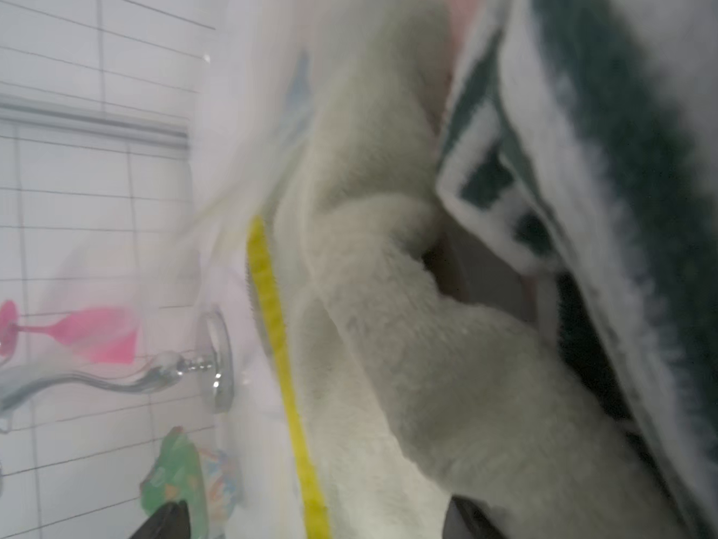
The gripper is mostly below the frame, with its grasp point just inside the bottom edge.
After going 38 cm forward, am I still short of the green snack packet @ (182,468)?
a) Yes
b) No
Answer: b
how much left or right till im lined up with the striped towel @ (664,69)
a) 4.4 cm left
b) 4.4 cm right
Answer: b
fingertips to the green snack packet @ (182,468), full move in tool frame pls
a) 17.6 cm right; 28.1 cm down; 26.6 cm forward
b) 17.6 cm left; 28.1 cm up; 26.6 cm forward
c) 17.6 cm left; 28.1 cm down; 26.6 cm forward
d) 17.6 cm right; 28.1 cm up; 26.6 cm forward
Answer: c
